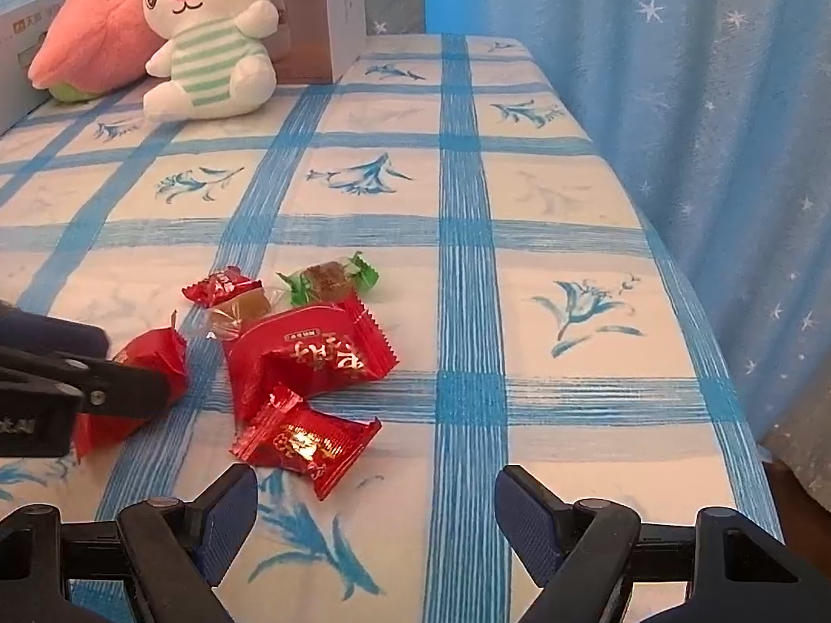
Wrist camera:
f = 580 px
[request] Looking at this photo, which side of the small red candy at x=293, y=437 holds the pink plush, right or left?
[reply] Left.
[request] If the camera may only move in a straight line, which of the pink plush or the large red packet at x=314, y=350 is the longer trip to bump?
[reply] The pink plush.
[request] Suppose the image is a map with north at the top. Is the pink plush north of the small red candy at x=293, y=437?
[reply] Yes.
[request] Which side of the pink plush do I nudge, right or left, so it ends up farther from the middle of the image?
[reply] Right.
